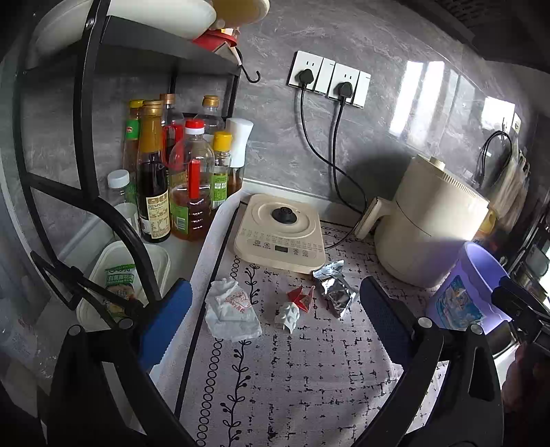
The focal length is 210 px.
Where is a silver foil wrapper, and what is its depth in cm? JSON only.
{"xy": [339, 292], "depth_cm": 32.8}
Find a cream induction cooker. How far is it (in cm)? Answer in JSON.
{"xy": [279, 231], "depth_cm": 42.5}
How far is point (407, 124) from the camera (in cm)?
41.7
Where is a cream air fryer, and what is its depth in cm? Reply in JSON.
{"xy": [434, 213], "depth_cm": 31.5}
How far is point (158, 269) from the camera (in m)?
0.290
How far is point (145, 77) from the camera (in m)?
0.289
